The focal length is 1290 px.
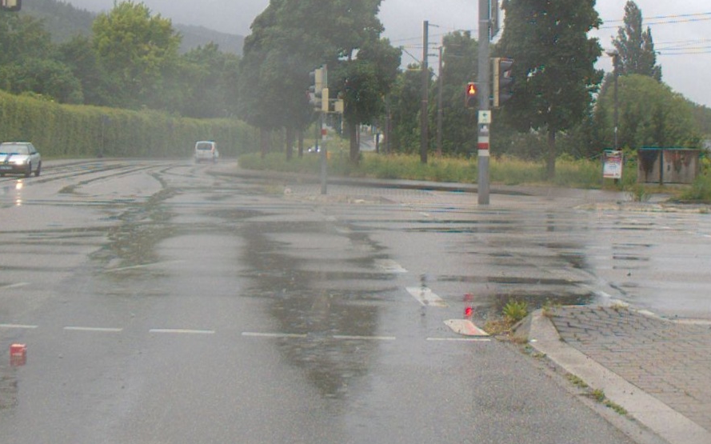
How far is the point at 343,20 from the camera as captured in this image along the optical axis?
51694 millimetres

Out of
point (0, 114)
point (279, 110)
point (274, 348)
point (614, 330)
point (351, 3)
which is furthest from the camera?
point (0, 114)

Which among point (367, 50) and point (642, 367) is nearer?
point (642, 367)

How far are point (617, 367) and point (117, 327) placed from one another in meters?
3.77

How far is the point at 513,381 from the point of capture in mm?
8207

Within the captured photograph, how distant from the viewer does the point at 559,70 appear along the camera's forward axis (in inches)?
1806

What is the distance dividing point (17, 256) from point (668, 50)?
10053mm

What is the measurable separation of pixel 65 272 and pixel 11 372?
5950 millimetres

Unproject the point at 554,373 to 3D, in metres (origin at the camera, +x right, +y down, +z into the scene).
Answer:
(1.26, 0.92, 8.48)

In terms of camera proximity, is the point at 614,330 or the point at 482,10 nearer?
the point at 614,330

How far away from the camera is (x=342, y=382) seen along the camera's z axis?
8.06m

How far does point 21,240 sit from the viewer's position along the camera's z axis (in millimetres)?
18513

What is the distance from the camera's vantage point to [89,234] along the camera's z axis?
62.3 feet

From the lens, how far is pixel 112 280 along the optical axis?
13.3 meters

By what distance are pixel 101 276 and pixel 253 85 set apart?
50270 millimetres

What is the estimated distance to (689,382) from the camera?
8219 mm

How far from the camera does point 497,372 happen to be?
8633 millimetres

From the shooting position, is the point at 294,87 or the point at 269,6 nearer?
the point at 294,87

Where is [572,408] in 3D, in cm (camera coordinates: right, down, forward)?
(122, 100, 754)

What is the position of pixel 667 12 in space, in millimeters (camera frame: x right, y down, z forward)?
(1914, -1233, 8070)

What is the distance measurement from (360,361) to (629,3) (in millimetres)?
2834

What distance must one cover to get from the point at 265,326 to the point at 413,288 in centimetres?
310

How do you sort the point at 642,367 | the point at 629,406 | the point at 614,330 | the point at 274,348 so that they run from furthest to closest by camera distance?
the point at 614,330
the point at 274,348
the point at 642,367
the point at 629,406
